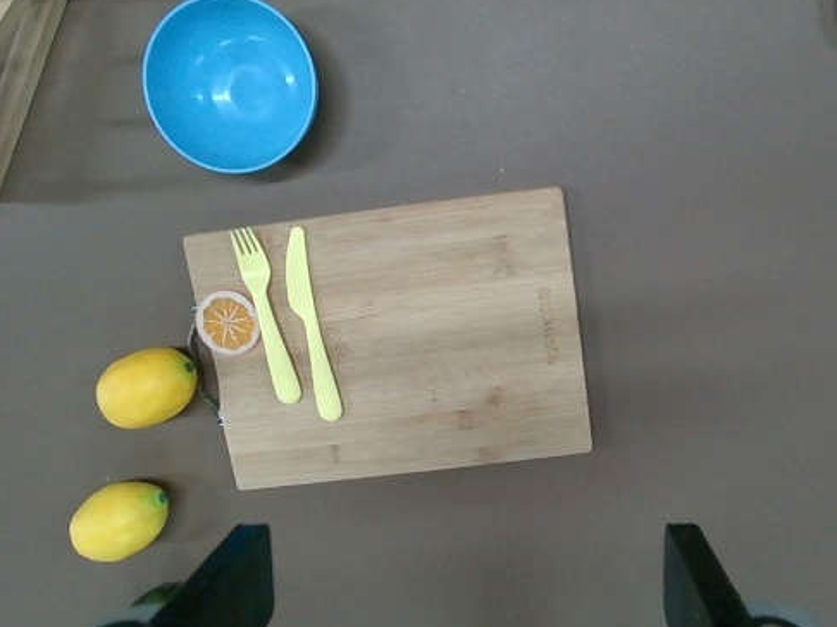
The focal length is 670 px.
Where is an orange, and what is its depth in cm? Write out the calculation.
Location: (228, 331)
Endpoints: (227, 291), (227, 353)
Size in the image = 353 - 291 = 62 px
Physical size ≈ 5.5 cm
Distance from the camera = focal length * physical size / size in the image = 670 * 5.5 / 62 = 59.4 cm
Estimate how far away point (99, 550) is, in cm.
57.4
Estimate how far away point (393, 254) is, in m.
0.571
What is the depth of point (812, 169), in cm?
56.5
